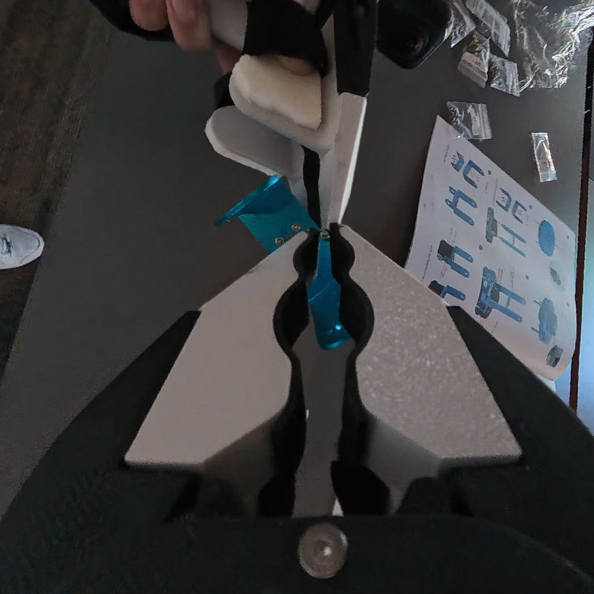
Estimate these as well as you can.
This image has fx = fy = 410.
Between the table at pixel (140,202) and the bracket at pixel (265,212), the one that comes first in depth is the bracket.
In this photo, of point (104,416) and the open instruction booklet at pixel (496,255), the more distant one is the open instruction booklet at pixel (496,255).
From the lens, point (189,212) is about 11.0 inches away.
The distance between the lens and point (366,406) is 2.9 inches.
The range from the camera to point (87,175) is 9.9 inches.
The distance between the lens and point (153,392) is 3.1 inches.
